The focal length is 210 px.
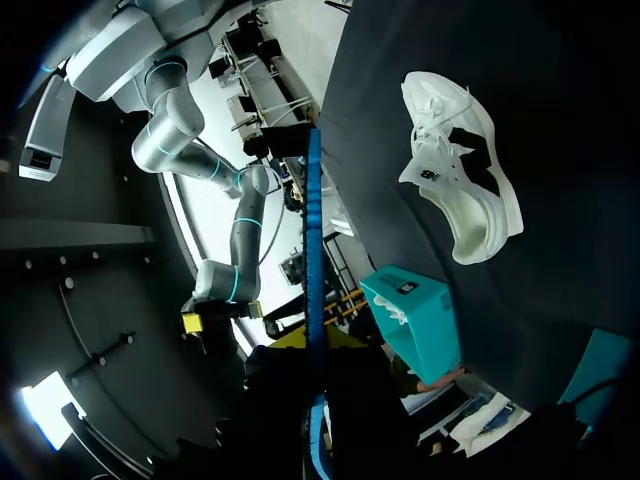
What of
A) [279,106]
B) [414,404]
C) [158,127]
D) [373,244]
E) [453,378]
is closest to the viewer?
[158,127]

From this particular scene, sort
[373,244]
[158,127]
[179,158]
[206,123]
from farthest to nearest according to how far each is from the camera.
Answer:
[206,123] → [373,244] → [179,158] → [158,127]

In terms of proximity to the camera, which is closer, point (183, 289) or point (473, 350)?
point (473, 350)

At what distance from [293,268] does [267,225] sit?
82.3 centimetres

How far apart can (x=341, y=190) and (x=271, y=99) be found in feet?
11.04

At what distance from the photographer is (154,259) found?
2.67 metres

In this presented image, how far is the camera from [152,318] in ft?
6.97

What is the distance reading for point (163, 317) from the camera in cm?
237.9

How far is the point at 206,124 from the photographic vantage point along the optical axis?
117.11 inches

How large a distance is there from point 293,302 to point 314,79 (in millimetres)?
2809

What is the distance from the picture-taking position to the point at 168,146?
0.33 metres

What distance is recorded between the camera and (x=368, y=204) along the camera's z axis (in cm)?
73.8

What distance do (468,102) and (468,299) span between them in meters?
0.41

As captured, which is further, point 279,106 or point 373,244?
point 279,106

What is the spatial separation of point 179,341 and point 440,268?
11.199 feet

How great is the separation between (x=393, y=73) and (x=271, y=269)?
3186 mm

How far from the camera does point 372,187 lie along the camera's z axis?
638mm

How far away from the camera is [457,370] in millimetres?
1630

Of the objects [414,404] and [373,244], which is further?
[414,404]

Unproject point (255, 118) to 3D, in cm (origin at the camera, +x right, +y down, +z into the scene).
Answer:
(-100.0, -201.9, 282.7)

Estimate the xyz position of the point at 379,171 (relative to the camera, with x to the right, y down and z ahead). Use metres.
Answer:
(0.170, -0.205, 0.546)

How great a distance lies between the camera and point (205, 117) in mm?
2959

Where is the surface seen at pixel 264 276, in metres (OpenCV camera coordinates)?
(-0.853, 0.497, 3.257)
